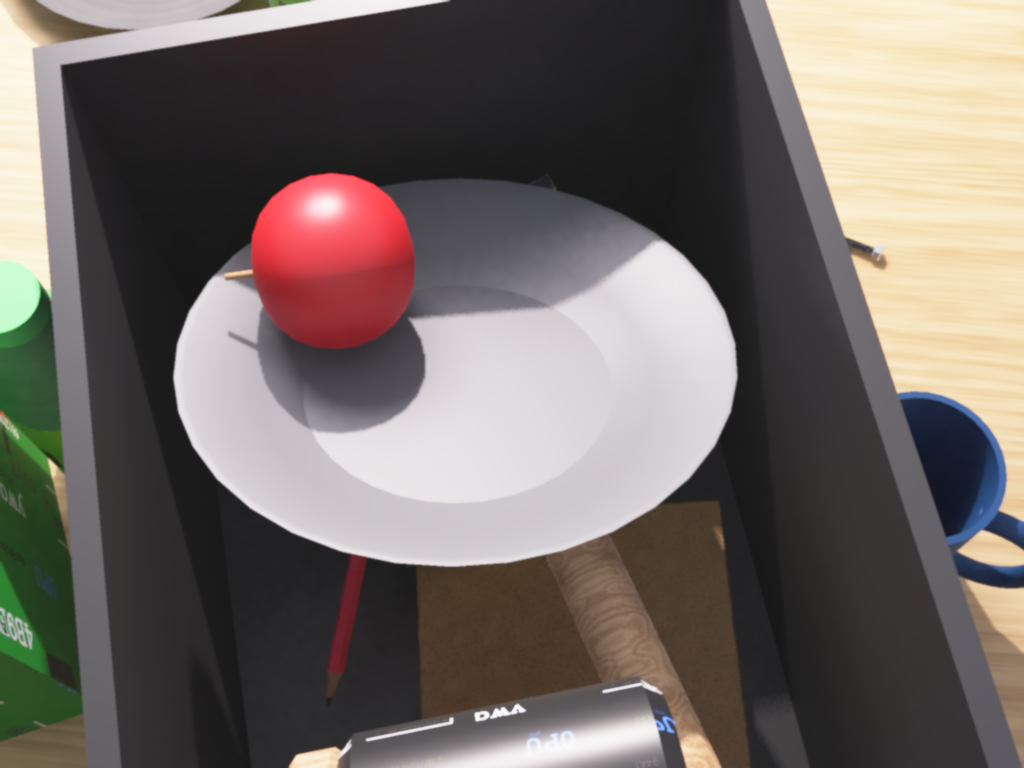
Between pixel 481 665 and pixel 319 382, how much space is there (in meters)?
0.14

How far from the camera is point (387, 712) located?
0.60m

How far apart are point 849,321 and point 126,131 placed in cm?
28.0

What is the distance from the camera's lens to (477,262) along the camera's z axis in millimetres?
536

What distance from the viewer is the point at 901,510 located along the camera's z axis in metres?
0.41

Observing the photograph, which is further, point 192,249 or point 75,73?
point 192,249

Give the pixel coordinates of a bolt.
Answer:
(866, 248)

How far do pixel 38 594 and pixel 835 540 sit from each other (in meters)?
0.32

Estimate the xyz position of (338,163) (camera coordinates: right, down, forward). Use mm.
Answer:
(-73, -93, 563)

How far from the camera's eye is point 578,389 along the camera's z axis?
1.611 feet

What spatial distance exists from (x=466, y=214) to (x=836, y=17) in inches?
12.37

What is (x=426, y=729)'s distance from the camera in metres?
0.39

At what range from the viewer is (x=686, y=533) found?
1.858 ft

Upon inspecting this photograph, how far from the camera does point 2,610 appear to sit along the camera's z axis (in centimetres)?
49.8

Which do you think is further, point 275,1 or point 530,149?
point 275,1

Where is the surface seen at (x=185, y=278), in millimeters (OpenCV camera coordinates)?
(-153, -49, 626)

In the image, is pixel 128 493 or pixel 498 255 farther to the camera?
pixel 498 255

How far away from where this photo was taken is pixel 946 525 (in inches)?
23.59
